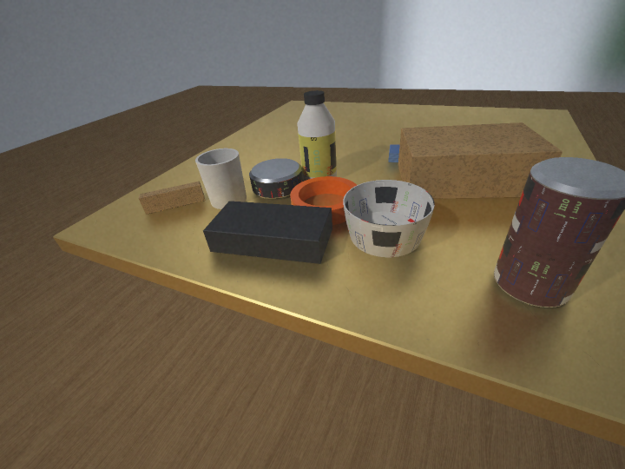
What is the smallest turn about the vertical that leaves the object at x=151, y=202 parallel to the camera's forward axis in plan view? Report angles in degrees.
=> About 73 degrees
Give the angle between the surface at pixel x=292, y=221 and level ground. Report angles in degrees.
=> About 0 degrees
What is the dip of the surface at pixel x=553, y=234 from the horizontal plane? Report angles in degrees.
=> About 90 degrees
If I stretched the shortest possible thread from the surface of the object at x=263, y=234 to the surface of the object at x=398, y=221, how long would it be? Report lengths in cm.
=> About 1.8 centimetres
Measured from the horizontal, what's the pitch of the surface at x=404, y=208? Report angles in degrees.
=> About 79 degrees
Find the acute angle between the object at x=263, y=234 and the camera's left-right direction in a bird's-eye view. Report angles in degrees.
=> About 14 degrees
